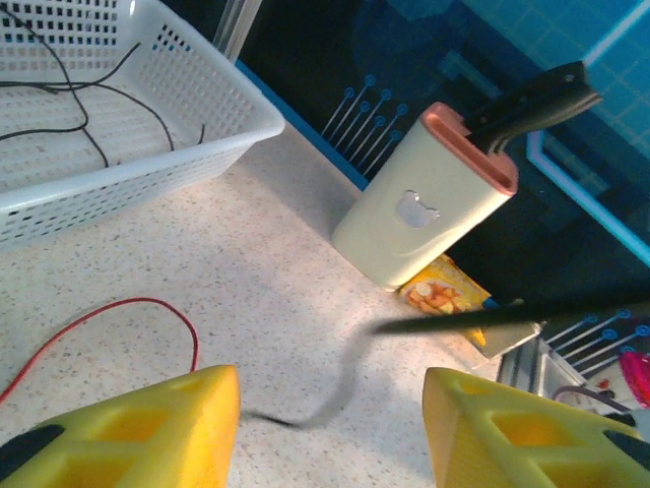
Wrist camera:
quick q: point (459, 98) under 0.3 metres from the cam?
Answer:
no
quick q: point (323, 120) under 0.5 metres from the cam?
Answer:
no
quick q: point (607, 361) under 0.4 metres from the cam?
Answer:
no
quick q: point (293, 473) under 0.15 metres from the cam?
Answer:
no
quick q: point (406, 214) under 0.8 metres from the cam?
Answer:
yes
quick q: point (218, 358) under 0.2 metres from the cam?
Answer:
no
